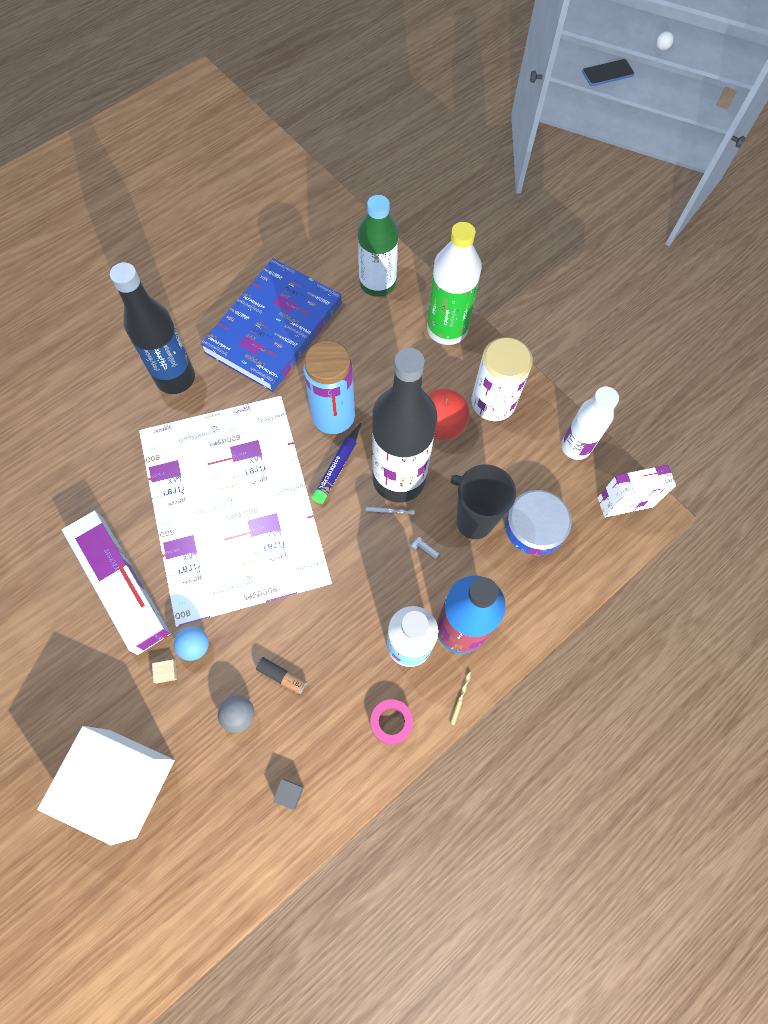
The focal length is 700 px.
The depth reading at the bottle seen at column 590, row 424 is 909 millimetres.
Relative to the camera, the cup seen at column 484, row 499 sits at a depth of 947 millimetres.
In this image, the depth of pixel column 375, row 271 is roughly 1041 millimetres.
